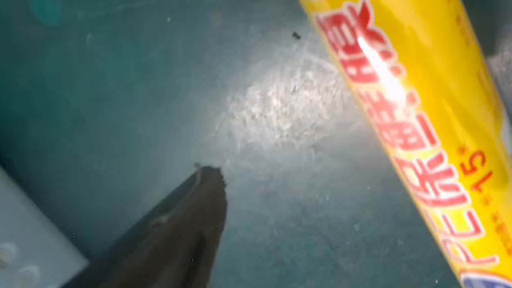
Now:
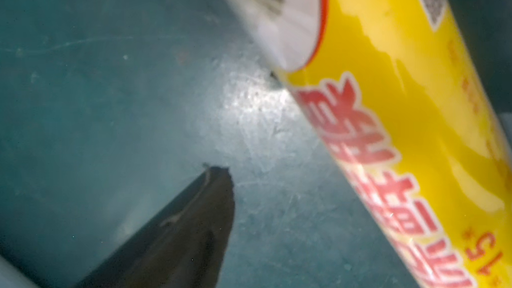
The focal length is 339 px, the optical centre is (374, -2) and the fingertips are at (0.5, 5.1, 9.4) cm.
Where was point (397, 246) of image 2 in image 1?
[403, 167]
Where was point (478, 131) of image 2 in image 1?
[470, 61]
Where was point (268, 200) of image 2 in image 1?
[286, 158]
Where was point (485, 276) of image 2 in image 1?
[477, 192]
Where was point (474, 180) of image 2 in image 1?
[466, 101]
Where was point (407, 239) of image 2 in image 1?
[411, 156]
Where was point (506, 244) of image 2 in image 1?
[495, 164]
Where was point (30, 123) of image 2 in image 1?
[82, 82]
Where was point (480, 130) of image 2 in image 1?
[471, 60]
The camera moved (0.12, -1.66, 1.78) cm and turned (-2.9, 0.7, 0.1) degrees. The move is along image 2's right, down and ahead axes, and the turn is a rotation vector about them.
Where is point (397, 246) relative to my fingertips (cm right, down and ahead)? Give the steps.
Match in image 1: (403, 167)
Lens distortion: small
With the camera's turn undone = (403, 167) rotated by (2.9, -0.7, -0.1) degrees = (398, 146)
Parallax in y = 146 − 246 = -100 px
Pixels from centre = 146 − (-2) = 148 px
Depth = (focal length × move down − pixels from centre × move ahead) ÷ parallax = (339 × (-1.66) − 148 × 1.78) ÷ (-100) = (-562.74 − 263.44) ÷ (-100) = -826.18 ÷ (-100) = 8.3 cm
Right of the camera ≈ 0.6 cm
Down from the camera ≈ 5.7 cm
From the fingertips = (right, down, depth) − fingertips = (0.6, 5.7, 8.3) − (0.5, 5.1, 9.4) = (0.1, 0.6, -1.1) cm
Is that point where the fingertips would close? yes
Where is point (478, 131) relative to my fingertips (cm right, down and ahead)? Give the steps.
Match in image 1: (470, 61)
Lens distortion: small
With the camera's turn undone = (470, 61) rotated by (2.9, -0.7, -0.1) degrees = (465, 43)
Parallax in y = 43 − 131 = -88 px
Pixels from centre = 43 − (-2) = 45 px
Depth = (focal length × move down − pixels from centre × move ahead) ÷ parallax = (339 × (-1.66) − 45 × 1.78) ÷ (-88) = (-562.74 − 80.1) ÷ (-88) = -642.84 ÷ (-88) = 7.3 cm
Right of the camera ≈ 2.3 cm
Down from the camera ≈ 2.7 cm
From the fingertips = (right, down, depth) − fingertips = (2.3, 2.7, 7.3) − (0.5, 5.1, 9.4) = (1.8, -2.4, -2.1) cm
Is that point where the fingertips would close? no
